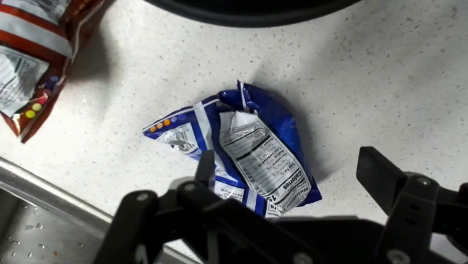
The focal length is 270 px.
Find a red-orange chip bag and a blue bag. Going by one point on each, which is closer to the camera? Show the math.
Red-orange chip bag: pixel (48, 26), depth ≈ 18.7 cm
Blue bag: pixel (239, 124), depth ≈ 22.6 cm
Depths: 18.7 < 22.6
Answer: red-orange chip bag
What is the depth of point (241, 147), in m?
0.230
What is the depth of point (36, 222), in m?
0.517
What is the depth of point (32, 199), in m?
0.317
